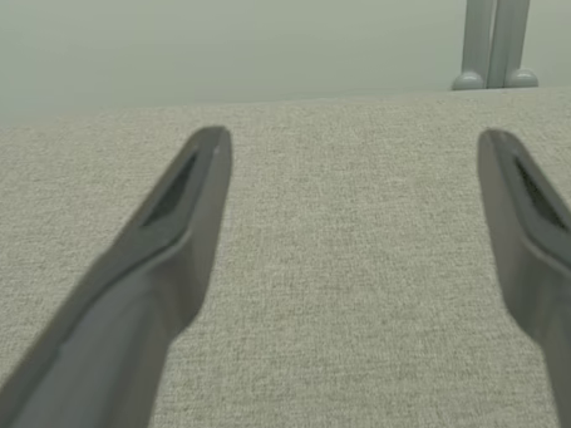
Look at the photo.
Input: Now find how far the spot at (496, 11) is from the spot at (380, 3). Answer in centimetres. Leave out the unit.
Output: 14
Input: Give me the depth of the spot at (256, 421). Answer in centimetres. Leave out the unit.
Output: 23
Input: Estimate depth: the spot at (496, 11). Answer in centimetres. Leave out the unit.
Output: 68
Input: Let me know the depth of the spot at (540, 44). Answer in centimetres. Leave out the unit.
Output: 70
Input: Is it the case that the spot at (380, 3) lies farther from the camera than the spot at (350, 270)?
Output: Yep.
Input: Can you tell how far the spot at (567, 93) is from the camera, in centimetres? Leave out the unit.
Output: 42
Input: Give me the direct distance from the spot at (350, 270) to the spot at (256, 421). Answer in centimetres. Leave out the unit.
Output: 8
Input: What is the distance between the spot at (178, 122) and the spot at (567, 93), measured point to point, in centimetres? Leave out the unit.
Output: 28
